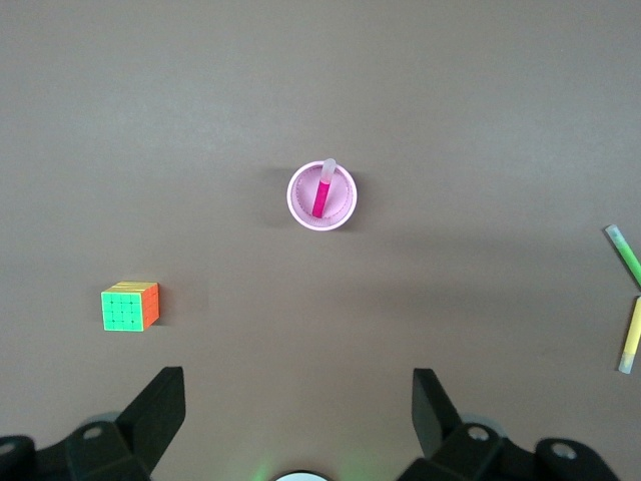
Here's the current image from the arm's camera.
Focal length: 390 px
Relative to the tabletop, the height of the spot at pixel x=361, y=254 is 0.000 metres.
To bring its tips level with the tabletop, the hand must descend 0.454 metres.
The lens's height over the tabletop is 0.605 metres.
